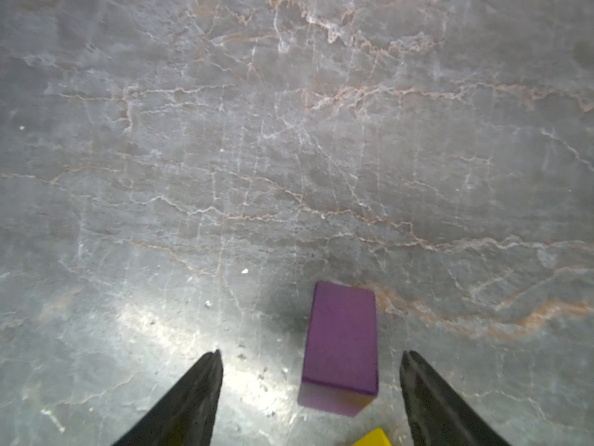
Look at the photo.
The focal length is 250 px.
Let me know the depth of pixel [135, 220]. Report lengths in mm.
133 millimetres
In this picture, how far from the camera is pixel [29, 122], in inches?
5.5 inches
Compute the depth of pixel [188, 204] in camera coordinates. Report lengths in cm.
13.0 centimetres
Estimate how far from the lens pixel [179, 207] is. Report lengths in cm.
13.0 centimetres
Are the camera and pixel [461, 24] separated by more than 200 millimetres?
no
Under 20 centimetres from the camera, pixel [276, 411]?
yes
